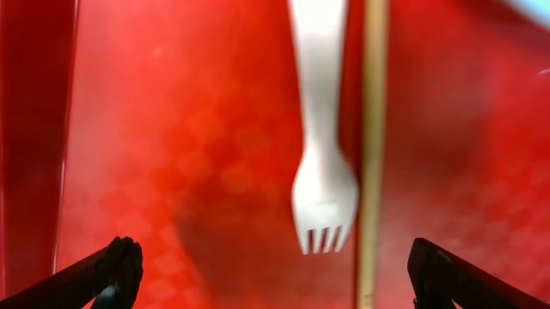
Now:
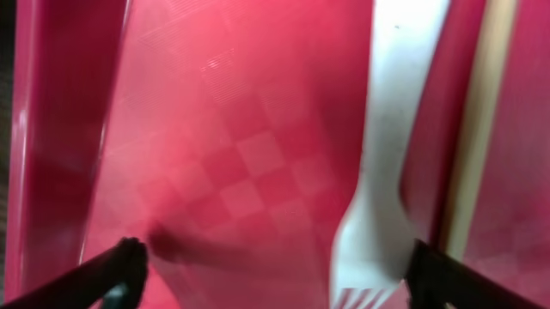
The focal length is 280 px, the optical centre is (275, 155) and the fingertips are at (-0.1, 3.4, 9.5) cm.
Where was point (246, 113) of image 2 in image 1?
[190, 92]
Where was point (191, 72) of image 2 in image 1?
[138, 62]
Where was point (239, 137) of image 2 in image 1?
[186, 114]
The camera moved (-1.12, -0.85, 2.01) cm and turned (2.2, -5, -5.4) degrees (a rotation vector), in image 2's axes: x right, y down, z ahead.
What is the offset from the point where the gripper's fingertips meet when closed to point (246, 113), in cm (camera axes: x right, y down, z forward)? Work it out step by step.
Same point in image 1: (190, 92)
Lens distortion: small
With the camera's turn undone = (190, 92) rotated by (-2.2, 5, 5.4) degrees = (222, 98)
Parallax in x = 222 − 246 = -24 px
Pixels from centre = 222 − 275 = -53 px
Depth = (focal length × move right − pixels from centre × move ahead) / parallax = (280 × (-1.12) − (-53) × 2.01) / (-24) = (-313.6 − (-106.53)) / (-24) = -207.07 / (-24) = 8.6 cm
Right of the camera = (x − centre x) × depth / focal length = (246 − 275) × 8.6 / 280 = -0.9 cm
Down from the camera = (y − centre y) × depth / focal length = (113 − 155) × 8.6 / 280 = -1.3 cm
From the fingertips = (right, down, depth) − fingertips = (-0.9, -1.3, 8.6) − (-0.1, 3.4, 9.5) = (-0.8, -4.7, -0.9) cm
Between the fingers? no
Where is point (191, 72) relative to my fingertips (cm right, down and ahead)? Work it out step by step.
Same point in image 1: (138, 62)
Lens distortion: small
With the camera's turn undone = (138, 62) rotated by (-2.2, 5, 5.4) degrees = (177, 66)
Parallax in x = 177 − 191 = -14 px
Pixels from centre = 177 − 275 = -98 px
Depth = (focal length × move right − pixels from centre × move ahead) / parallax = (280 × (-1.12) − (-98) × 2.01) / (-14) = (-313.6 − (-196.98)) / (-14) = -116.62 / (-14) = 8.3 cm
Right of the camera = (x − centre x) × depth / focal length = (191 − 275) × 8.3 / 280 = -2.5 cm
Down from the camera = (y − centre y) × depth / focal length = (72 − 155) × 8.3 / 280 = -2.5 cm
From the fingertips = (right, down, depth) − fingertips = (-2.5, -2.5, 8.3) − (-0.1, 3.4, 9.5) = (-2.4, -5.9, -1.2) cm
Between the fingers? no
